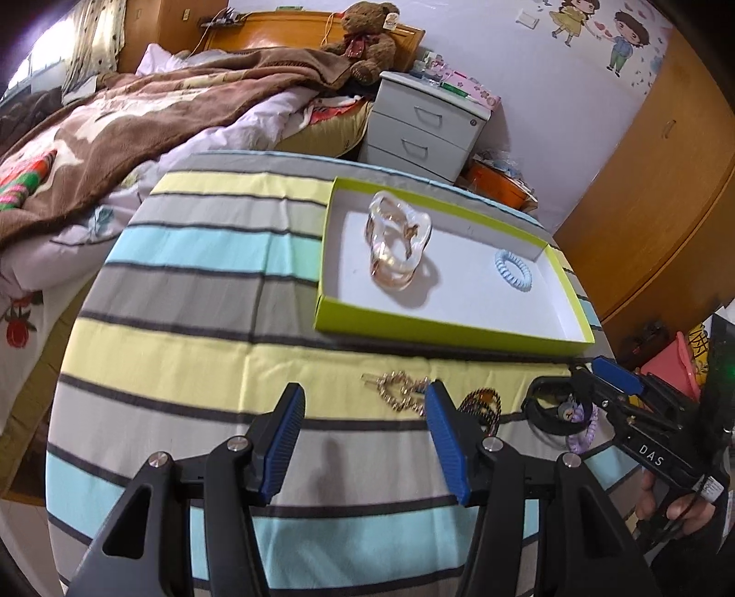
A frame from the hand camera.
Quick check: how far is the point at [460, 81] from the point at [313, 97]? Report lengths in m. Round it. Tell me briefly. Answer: Roughly 0.63 meters in a straight line.
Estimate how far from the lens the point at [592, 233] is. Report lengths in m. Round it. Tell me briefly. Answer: The depth is 0.82 meters.
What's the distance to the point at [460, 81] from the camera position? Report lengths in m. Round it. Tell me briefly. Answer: 0.82 meters or so.
